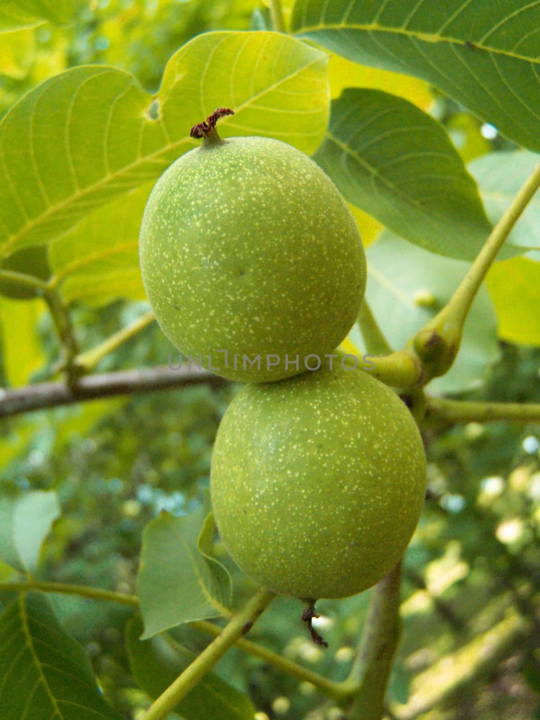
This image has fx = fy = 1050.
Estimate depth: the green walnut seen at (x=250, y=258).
18.7 centimetres

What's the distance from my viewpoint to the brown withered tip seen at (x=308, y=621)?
20.7 centimetres

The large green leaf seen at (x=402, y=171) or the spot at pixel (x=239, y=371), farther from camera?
The large green leaf seen at (x=402, y=171)

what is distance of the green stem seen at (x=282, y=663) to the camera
23.3 centimetres

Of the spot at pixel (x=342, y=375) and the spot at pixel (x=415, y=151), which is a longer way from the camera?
The spot at pixel (x=415, y=151)

